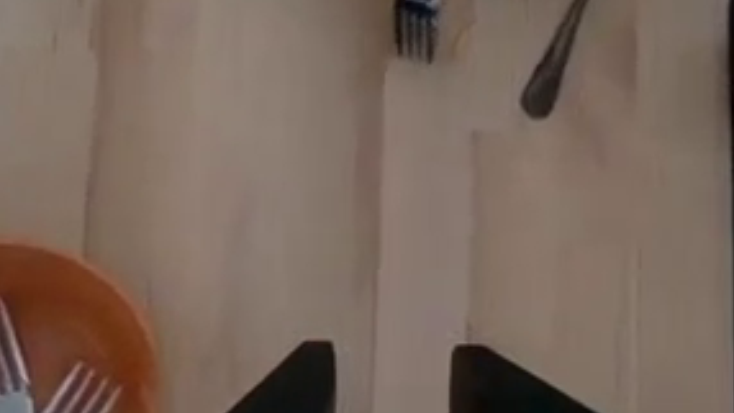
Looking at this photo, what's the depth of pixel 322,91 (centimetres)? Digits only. 41.3
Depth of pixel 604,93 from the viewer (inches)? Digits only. 17.7
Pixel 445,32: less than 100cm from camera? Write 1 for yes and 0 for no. 1
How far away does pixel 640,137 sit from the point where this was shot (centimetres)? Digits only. 45.1
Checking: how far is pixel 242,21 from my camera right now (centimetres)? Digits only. 40.8
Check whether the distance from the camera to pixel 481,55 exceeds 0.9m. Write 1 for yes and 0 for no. 0
